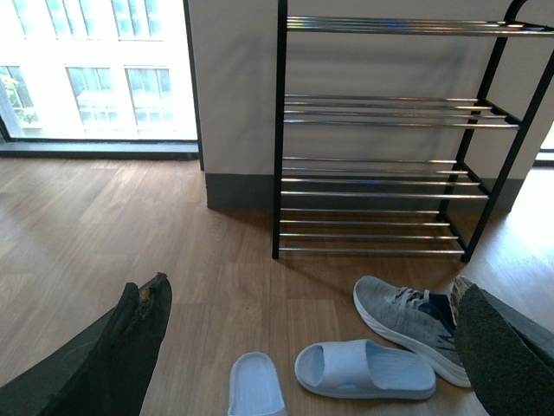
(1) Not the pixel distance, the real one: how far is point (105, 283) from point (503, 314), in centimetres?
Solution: About 83.9 cm apart.
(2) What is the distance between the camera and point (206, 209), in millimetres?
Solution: Estimated at 1042 mm.
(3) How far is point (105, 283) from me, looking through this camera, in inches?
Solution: It's 30.7 in away.
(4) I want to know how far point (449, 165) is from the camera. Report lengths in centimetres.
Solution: 98.2 cm or so.
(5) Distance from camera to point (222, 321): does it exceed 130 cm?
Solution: No.
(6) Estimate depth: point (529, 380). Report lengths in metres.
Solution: That's 0.071 m.
